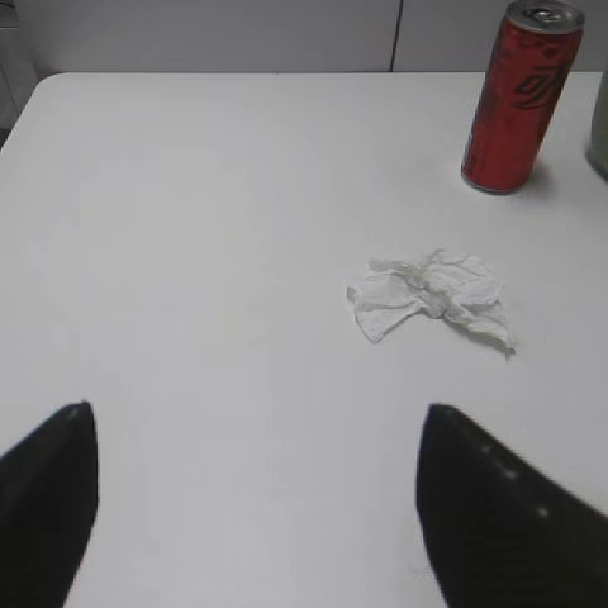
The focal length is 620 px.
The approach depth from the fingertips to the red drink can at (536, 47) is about 0.362 meters.
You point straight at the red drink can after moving 0.196 meters to the right and 0.075 meters up.
